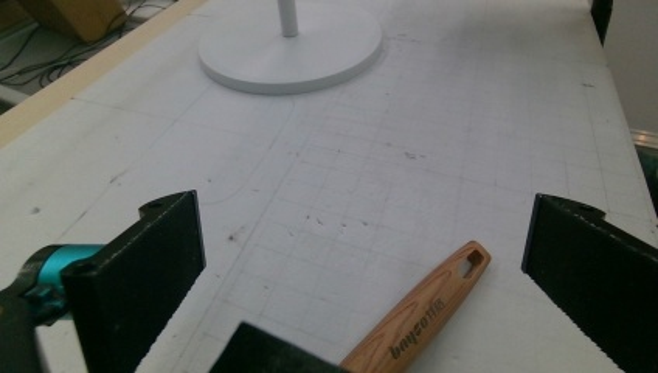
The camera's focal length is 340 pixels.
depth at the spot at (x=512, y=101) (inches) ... 12.0
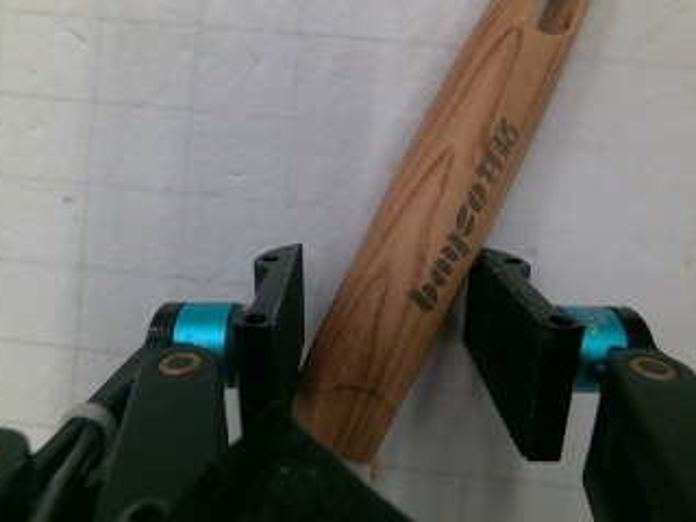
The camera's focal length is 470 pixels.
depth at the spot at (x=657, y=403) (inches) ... 2.3
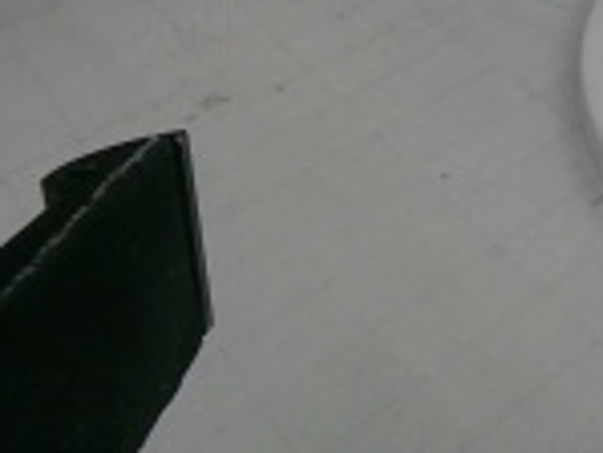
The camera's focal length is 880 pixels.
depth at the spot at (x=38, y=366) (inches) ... 2.8
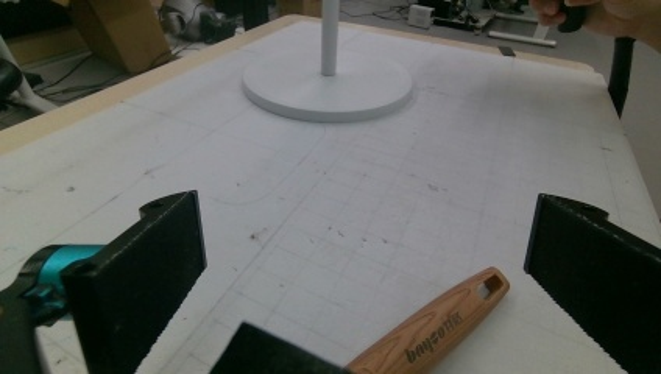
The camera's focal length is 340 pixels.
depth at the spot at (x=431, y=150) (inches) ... 12.5
